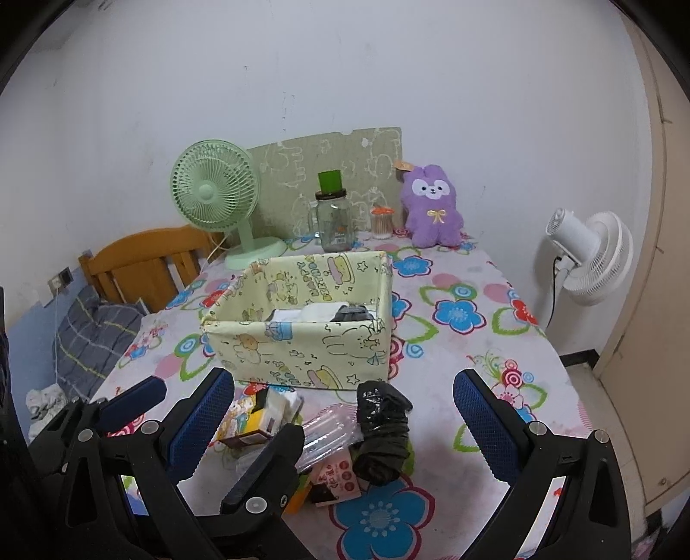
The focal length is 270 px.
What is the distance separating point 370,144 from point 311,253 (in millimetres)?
322

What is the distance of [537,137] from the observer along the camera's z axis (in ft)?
1.647

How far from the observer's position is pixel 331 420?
19.6 cm

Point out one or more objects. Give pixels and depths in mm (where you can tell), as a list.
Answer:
- white floor fan [590,254]
- purple plush [431,211]: 551 mm
- clear plastic pouch [327,435]
- swab jar [381,221]: 623 mm
- pale yellow fabric basket [301,348]: 251 mm
- cartoon tissue pack [254,420]: 204 mm

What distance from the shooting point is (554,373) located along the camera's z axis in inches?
9.32

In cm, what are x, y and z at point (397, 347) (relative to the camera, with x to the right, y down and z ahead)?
(7.0, 6.6, 32.8)

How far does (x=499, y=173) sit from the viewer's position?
23.17 inches

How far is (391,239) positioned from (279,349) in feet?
1.539

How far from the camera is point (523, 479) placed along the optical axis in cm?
4.4

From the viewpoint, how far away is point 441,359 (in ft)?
0.982

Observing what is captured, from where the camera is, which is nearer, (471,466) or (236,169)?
(471,466)

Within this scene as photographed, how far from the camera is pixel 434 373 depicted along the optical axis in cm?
28.3

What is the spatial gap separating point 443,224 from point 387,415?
463 millimetres

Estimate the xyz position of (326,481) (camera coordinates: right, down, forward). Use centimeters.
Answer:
(-1.4, 15.9, 18.6)

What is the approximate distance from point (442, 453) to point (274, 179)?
722 mm

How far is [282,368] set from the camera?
0.272 meters

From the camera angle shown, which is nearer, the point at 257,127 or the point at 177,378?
the point at 177,378
